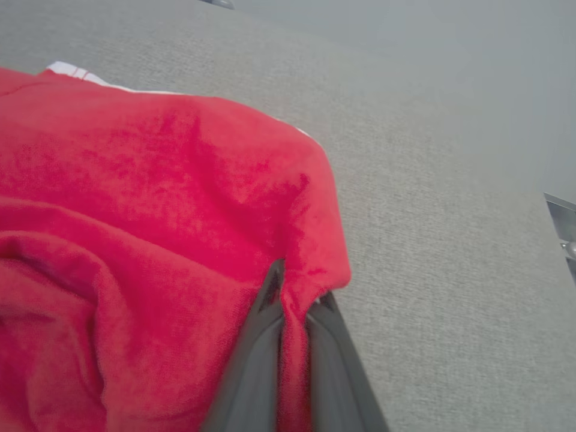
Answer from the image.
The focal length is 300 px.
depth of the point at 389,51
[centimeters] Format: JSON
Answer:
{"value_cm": 52.9}
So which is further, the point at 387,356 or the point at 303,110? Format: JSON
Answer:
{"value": "point at 303,110"}
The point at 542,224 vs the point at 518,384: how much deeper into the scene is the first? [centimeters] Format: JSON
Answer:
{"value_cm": 8.1}
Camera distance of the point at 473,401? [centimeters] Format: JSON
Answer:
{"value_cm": 13.5}
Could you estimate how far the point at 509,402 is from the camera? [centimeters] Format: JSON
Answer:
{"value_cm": 13.9}
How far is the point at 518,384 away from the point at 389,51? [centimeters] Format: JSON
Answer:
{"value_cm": 53.7}
